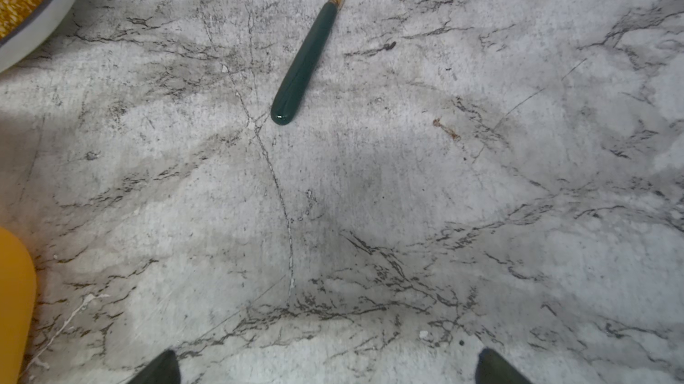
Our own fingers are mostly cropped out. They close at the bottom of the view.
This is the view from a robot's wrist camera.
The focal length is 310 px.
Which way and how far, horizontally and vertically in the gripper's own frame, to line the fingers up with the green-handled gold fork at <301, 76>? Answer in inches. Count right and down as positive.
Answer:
(-0.7, -2.6)
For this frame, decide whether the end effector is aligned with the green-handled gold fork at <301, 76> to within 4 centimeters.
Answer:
nope
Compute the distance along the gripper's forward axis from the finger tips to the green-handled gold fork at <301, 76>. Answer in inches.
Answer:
5.4
